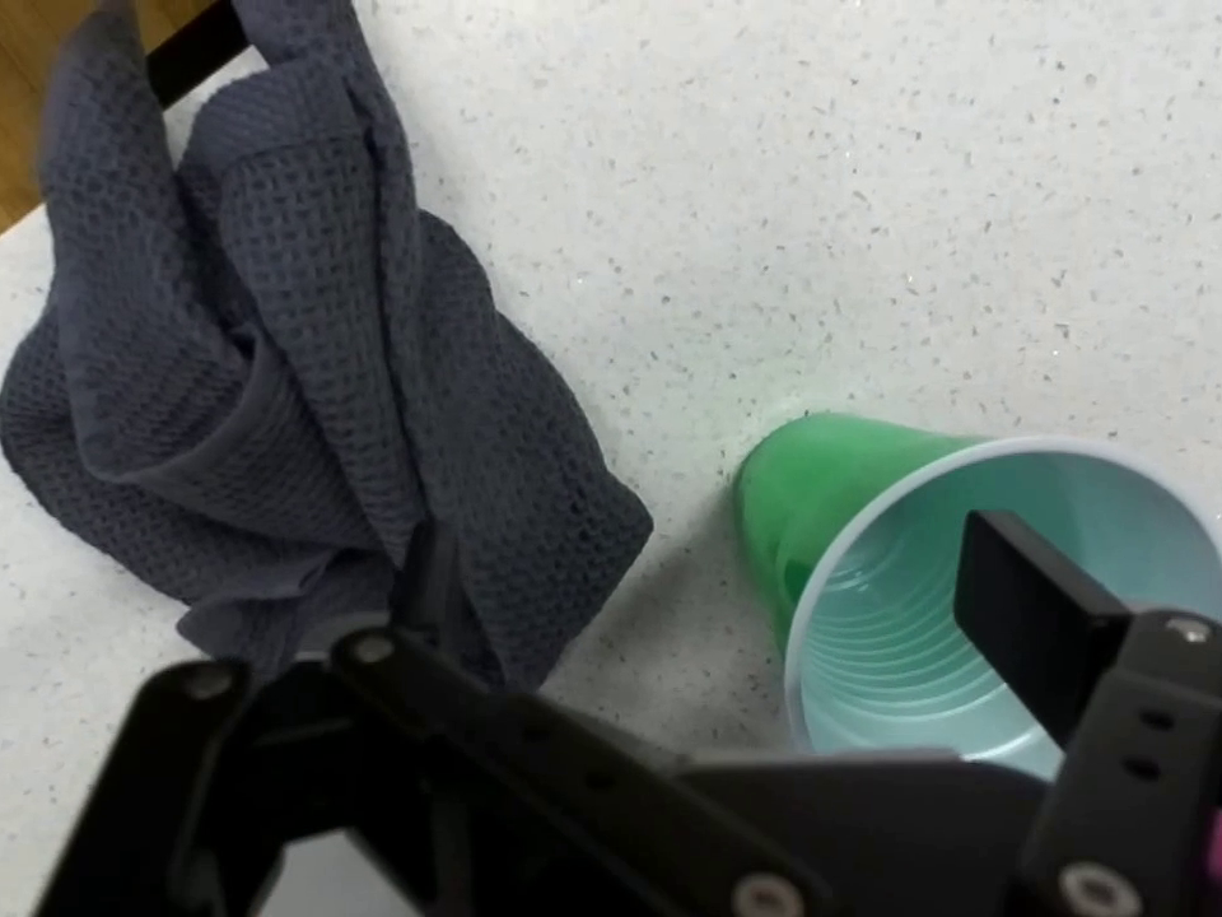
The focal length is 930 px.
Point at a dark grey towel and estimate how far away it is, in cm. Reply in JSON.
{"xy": [309, 319], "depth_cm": 20.4}
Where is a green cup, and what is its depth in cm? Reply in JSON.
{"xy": [857, 478], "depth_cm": 19.6}
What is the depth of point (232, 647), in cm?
26.2
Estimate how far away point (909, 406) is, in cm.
29.3
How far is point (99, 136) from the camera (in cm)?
21.9
